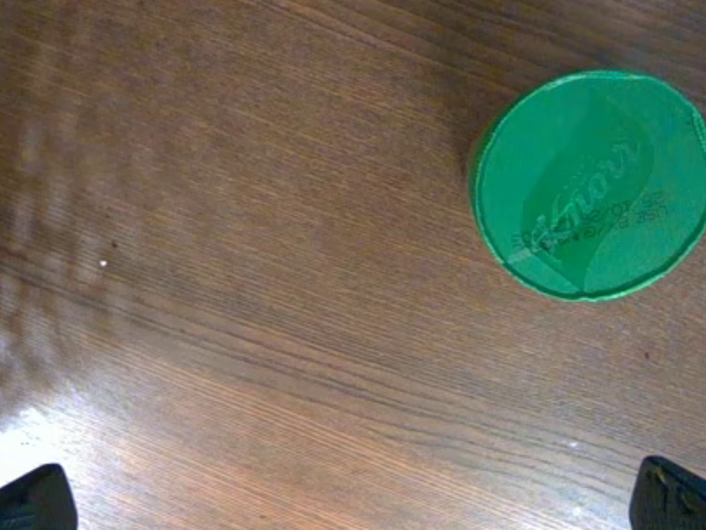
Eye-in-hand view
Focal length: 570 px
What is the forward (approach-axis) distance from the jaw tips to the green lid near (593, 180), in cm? 8.5
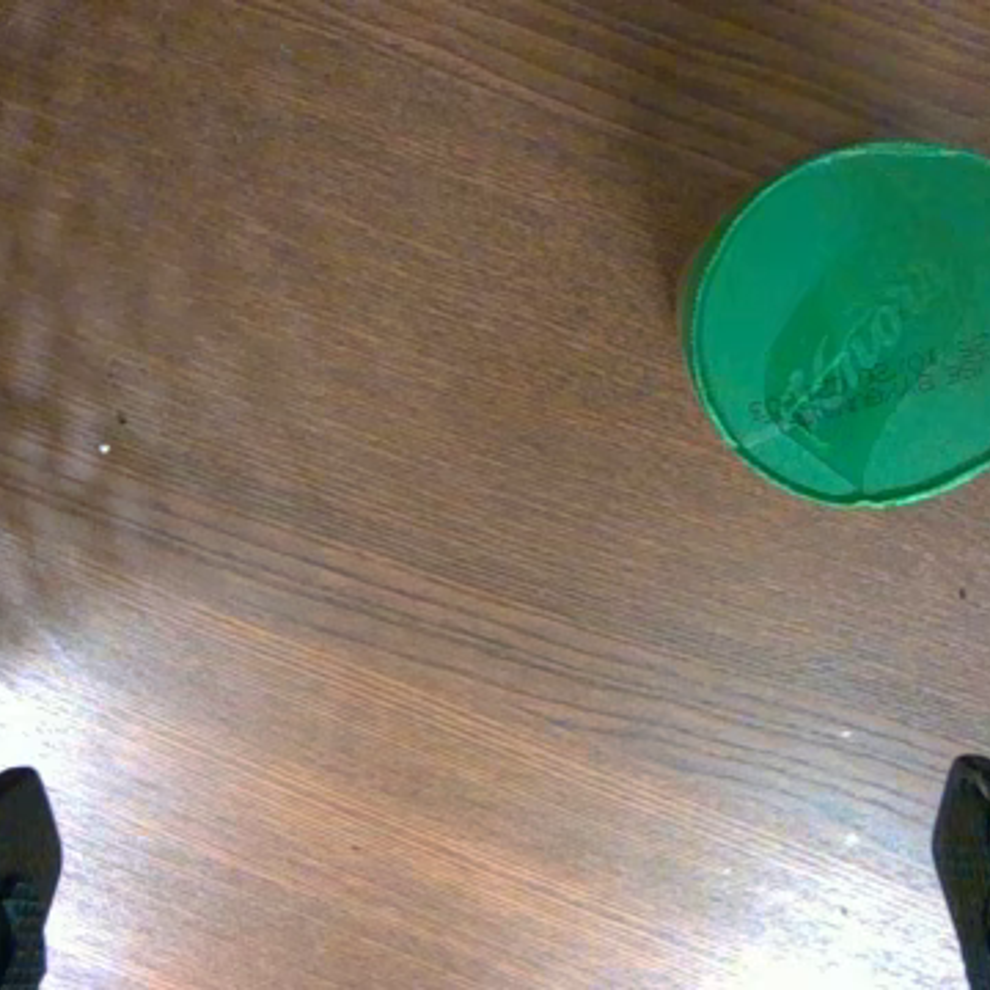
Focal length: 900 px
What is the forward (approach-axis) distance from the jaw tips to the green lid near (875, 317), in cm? 8.5
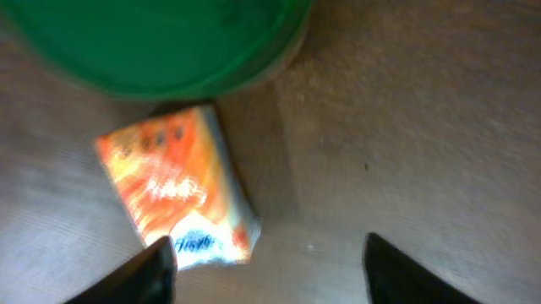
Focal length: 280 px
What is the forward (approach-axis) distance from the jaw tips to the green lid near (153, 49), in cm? 6.8
